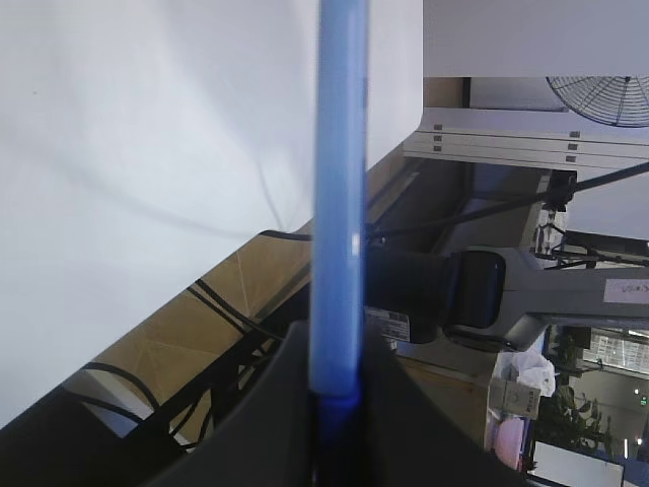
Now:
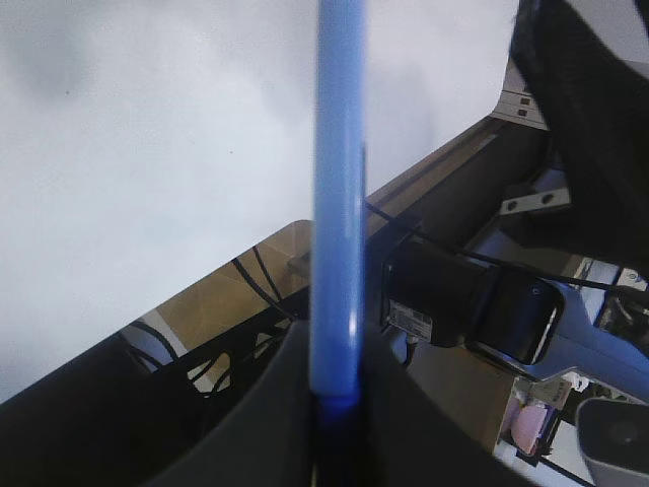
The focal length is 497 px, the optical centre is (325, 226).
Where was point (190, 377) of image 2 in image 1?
[170, 430]
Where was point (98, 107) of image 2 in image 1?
[67, 110]
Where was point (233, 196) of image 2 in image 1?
[203, 205]
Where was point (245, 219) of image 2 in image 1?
[217, 229]
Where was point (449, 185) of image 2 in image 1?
[386, 223]
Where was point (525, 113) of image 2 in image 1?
[440, 148]
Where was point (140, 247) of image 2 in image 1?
[120, 258]
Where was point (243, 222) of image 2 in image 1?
[215, 232]
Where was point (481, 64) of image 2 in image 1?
[401, 82]
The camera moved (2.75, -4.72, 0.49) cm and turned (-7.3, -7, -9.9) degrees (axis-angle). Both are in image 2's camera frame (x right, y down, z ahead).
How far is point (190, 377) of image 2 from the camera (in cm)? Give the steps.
In image 1: (170, 430)
Lens distortion: small
Corrected for the turn = (170, 430) rotated by (7.3, 7, 9.9) degrees = (214, 332)
Disparity in y = 332 − 377 = -45 px
Pixels from centre = 332 − 226 = 106 px
Depth = (focal length × move down − pixels from centre × move ahead) / disparity = (497 × (-4.72) − 106 × 0.49) / (-45) = (-2345.84 − 51.94) / (-45) = -2397.78 / (-45) = 53.3 cm
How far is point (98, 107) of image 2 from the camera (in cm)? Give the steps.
In image 1: (67, 110)
Lens distortion: small
Corrected for the turn = (67, 110) rotated by (7.3, 7, 9.9) degrees = (159, 11)
Disparity in y = 11 − 107 = -96 px
Pixels from centre = 11 − 226 = -215 px
Depth = (focal length × move down − pixels from centre × move ahead) / disparity = (497 × (-4.72) − (-215) × 0.49) / (-96) = (-2345.84 − (-105.35)) / (-96) = -2240.49 / (-96) = 23.3 cm
